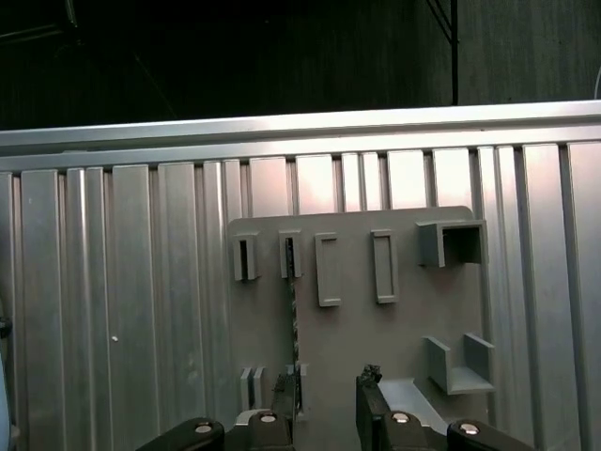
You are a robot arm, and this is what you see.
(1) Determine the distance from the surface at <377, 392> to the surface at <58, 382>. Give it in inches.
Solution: About 11.9 inches apart.
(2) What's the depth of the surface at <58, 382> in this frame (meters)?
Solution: That's 0.314 meters.
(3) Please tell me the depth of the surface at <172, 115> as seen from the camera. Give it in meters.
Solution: Maybe 1.164 meters.
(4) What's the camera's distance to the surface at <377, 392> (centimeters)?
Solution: Depth: 13.8 centimeters.
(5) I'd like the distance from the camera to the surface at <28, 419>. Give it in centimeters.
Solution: Somewhere near 31.4 centimeters.
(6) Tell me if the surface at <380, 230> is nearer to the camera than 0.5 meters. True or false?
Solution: True
